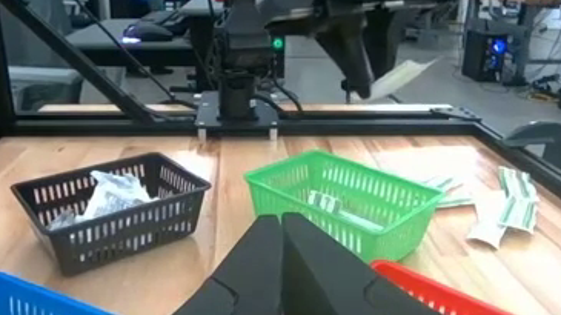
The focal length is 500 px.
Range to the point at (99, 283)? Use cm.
Around 40.1 cm.
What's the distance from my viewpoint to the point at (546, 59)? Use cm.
Around 397.0 cm.
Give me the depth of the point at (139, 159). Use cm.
Around 51.8 cm.
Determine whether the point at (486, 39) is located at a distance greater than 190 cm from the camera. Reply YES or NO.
YES.
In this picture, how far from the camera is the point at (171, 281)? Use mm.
Around 410 mm.
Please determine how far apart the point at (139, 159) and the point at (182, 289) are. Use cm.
Around 17.2 cm.
